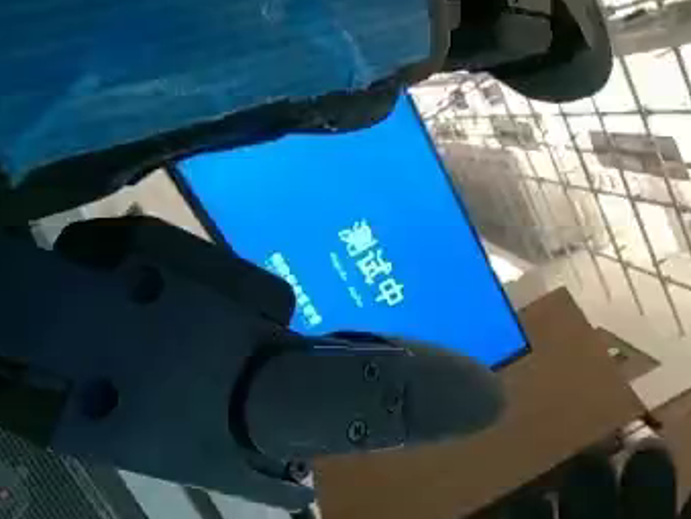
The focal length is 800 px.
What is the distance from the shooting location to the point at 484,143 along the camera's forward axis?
18.317 ft

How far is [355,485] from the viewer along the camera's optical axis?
3459 millimetres

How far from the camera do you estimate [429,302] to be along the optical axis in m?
1.215

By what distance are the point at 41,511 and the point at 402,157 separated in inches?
28.21

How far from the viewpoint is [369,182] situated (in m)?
1.159

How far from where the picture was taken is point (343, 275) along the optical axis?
3.878 ft

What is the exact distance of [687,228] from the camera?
451.6 cm

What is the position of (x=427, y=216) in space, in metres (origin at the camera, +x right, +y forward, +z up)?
(0.123, 1.186, 0.063)

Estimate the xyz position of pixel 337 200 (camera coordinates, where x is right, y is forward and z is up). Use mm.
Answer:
(-9, 1155, 83)

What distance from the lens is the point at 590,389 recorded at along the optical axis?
3693 millimetres

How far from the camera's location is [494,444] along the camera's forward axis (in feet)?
11.657

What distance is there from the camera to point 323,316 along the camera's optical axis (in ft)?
3.902

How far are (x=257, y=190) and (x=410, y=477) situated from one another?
8.558 feet

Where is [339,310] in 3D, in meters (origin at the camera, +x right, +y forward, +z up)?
(-0.006, 1.192, -0.076)

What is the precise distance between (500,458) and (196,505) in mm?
2635
